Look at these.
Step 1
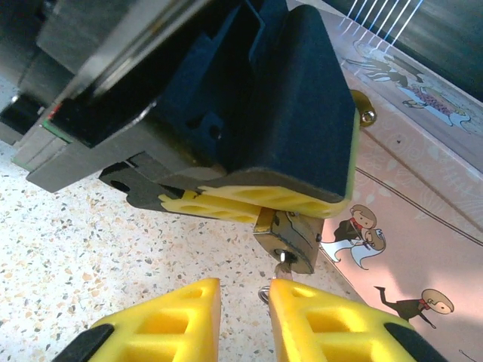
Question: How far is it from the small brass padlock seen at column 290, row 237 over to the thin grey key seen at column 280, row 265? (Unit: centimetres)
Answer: 1.3 centimetres

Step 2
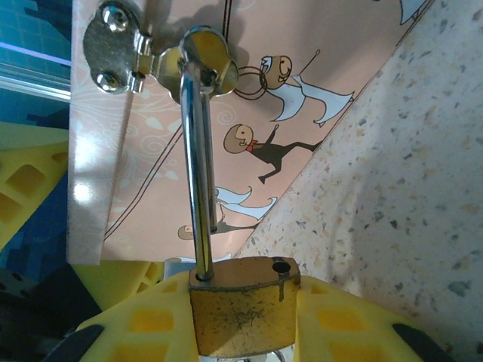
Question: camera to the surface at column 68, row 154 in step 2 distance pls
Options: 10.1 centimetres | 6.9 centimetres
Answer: 10.1 centimetres

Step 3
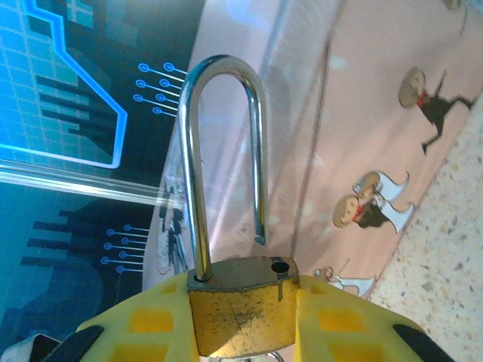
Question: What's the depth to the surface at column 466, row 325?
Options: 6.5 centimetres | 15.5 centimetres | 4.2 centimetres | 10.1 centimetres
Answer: 10.1 centimetres

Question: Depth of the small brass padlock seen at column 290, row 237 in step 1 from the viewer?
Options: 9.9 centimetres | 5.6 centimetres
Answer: 9.9 centimetres

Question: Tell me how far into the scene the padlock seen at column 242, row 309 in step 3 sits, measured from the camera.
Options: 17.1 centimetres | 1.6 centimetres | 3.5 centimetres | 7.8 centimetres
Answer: 7.8 centimetres

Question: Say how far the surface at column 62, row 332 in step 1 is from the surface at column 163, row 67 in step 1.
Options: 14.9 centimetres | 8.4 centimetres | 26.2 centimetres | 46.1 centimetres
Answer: 14.9 centimetres

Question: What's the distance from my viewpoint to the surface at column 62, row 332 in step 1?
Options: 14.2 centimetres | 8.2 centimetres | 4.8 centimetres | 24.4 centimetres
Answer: 14.2 centimetres

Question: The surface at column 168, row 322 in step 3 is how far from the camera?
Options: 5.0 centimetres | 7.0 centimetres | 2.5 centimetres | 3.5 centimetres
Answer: 7.0 centimetres

